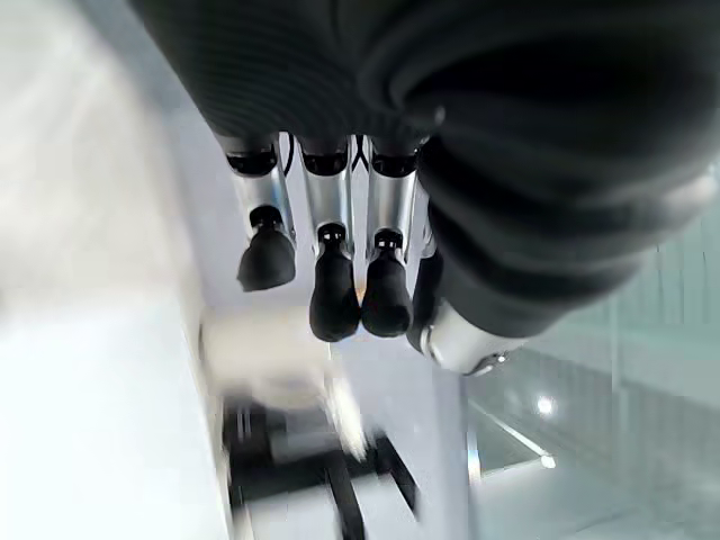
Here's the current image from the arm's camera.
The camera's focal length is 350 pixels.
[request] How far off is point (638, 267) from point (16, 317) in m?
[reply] 0.31 m
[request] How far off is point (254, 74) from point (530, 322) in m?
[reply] 0.09 m
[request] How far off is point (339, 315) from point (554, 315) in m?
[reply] 0.07 m
